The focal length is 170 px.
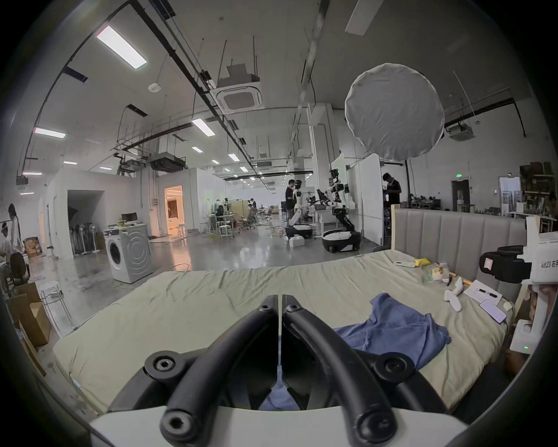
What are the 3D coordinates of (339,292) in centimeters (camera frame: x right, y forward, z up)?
(29.2, 73.0, -33.0)

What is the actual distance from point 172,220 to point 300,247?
20.275ft

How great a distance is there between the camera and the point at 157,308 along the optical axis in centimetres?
60.4

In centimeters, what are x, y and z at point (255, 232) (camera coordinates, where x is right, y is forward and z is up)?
(-86.7, 600.3, -28.7)

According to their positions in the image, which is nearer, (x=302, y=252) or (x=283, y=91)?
(x=302, y=252)

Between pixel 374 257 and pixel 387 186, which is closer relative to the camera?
pixel 374 257

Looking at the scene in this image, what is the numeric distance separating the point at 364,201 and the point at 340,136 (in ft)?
13.94

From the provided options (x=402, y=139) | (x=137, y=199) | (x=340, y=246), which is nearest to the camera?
(x=402, y=139)

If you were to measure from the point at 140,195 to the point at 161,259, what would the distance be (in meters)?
4.75

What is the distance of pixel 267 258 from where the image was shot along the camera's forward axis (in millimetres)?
3047

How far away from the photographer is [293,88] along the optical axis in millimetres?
4553

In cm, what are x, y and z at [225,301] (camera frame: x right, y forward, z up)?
(-26.0, 72.0, -37.3)

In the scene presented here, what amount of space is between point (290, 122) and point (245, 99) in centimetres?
457.1

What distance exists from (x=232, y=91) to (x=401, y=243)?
11.788 ft

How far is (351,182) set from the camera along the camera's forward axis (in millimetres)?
3984

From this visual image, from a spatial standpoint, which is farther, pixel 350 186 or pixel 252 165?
pixel 252 165

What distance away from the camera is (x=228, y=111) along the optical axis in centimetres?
313.8

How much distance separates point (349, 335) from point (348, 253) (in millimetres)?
2505

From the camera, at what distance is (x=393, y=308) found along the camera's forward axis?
19.90 inches

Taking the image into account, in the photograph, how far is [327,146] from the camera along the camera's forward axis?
228.86 inches

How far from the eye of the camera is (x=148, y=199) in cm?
572.5

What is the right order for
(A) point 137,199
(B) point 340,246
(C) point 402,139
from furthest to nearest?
(A) point 137,199 → (B) point 340,246 → (C) point 402,139

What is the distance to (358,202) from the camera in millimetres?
3672
